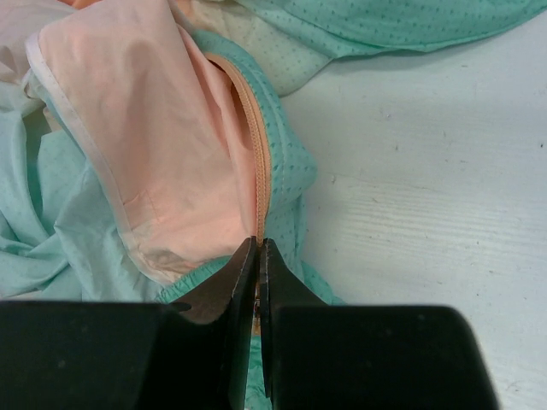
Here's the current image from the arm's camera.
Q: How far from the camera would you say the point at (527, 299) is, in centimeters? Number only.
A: 19.0
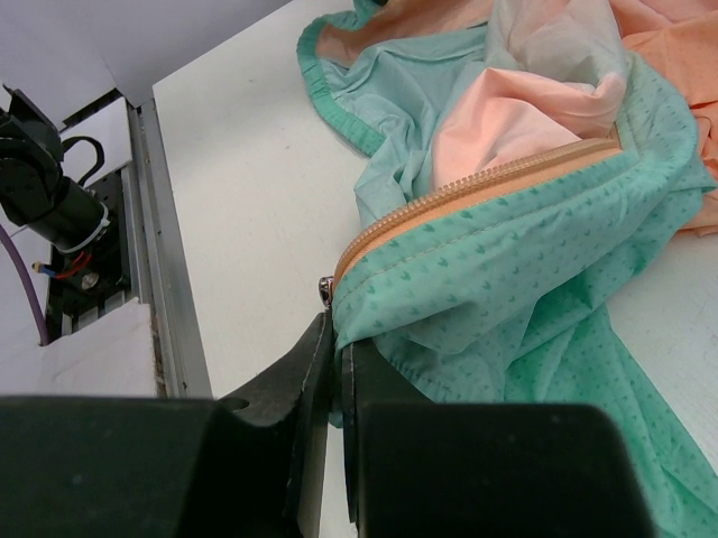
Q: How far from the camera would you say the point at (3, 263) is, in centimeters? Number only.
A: 52.1
